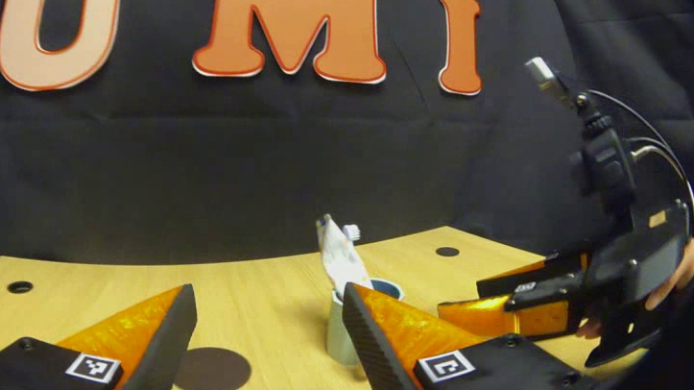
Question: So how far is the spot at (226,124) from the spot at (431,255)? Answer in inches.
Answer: The distance is about 21.6in.

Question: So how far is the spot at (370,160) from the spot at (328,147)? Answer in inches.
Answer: The distance is about 4.4in.

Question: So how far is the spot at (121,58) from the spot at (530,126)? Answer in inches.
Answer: The distance is about 48.1in.

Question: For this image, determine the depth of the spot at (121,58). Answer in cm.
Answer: Somewhere near 36.4cm.

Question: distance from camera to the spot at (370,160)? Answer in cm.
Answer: About 68.0cm from the camera.

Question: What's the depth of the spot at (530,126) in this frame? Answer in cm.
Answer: 96.4cm from the camera.

